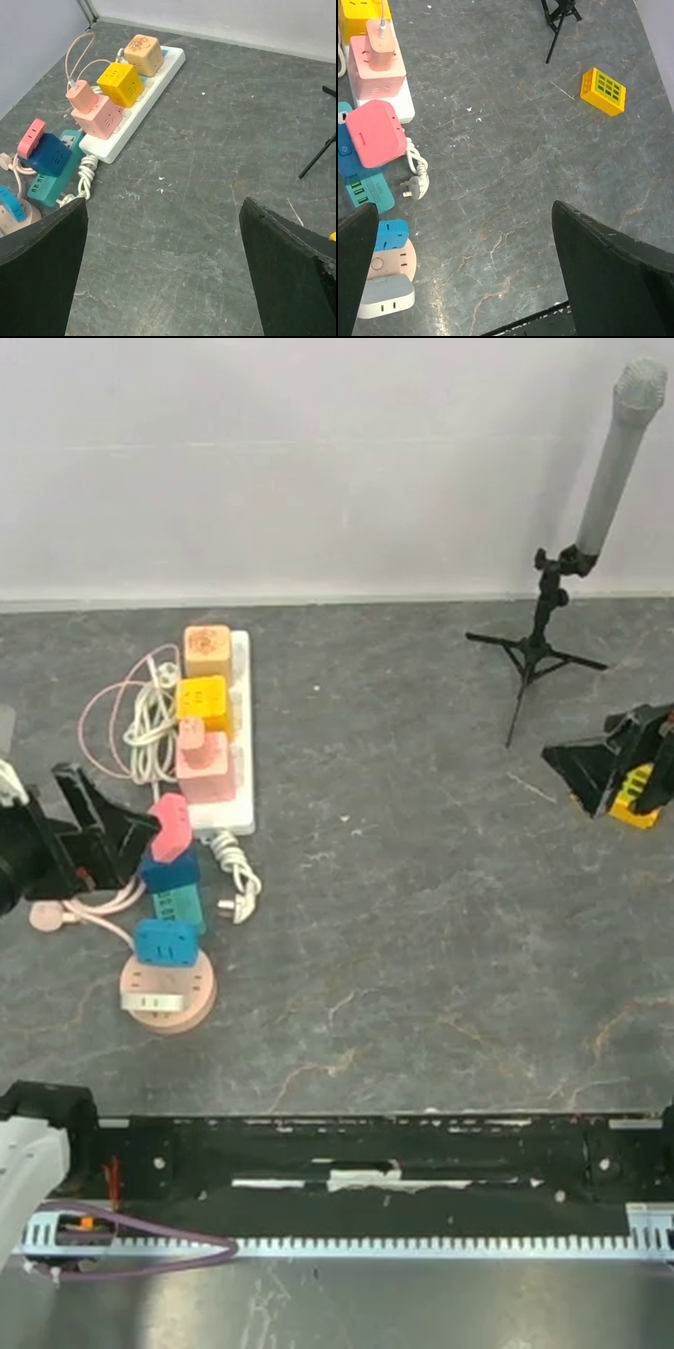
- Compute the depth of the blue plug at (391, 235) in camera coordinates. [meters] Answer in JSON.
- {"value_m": 0.327}
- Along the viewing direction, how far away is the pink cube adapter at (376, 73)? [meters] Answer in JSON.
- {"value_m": 0.353}
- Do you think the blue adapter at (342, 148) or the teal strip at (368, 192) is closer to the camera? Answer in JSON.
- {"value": "blue adapter"}
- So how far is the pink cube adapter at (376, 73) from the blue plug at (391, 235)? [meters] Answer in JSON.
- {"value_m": 0.195}
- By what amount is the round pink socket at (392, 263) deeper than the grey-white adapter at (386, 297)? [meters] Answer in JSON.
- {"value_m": 0.060}
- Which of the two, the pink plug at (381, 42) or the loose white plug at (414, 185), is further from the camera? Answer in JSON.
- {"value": "loose white plug"}
